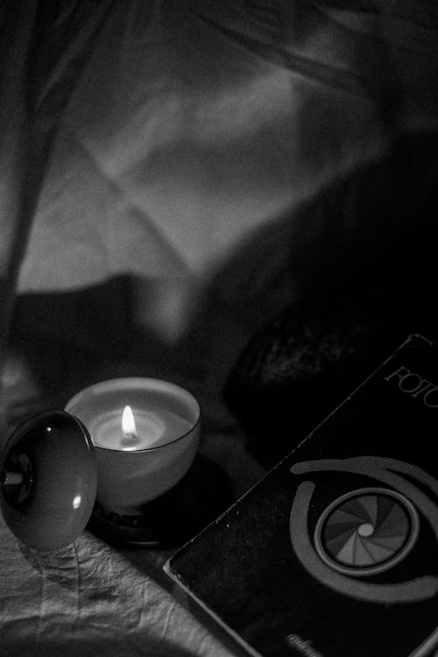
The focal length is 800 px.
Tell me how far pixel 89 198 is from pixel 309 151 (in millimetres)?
206

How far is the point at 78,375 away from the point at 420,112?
1.30ft

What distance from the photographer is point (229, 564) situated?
0.55 metres

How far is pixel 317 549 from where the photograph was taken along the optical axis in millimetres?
550

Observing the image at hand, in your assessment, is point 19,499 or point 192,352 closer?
point 19,499

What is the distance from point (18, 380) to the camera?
73 centimetres

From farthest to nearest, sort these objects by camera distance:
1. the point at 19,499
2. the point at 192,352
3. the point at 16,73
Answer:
1. the point at 192,352
2. the point at 16,73
3. the point at 19,499

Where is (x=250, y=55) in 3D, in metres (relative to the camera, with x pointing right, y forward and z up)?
(0.03, 0.69, 0.24)

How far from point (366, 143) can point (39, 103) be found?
0.97 ft

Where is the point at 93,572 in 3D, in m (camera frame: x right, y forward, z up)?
(-0.09, 0.58, -0.18)

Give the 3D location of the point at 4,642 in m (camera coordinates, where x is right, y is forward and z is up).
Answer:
(-0.14, 0.53, -0.21)

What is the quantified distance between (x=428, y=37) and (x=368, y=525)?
414 mm

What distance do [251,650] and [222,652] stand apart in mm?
26

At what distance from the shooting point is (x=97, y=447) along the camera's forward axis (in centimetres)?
57

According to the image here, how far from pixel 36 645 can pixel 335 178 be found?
1.56 ft

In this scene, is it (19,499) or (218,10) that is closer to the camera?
(19,499)

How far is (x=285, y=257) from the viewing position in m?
0.78

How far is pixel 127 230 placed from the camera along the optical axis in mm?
725

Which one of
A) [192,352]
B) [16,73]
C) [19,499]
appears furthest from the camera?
[192,352]

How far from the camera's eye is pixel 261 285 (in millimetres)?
783

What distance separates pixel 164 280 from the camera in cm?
76

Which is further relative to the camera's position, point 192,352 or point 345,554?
point 192,352

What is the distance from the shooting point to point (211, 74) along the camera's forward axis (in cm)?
69
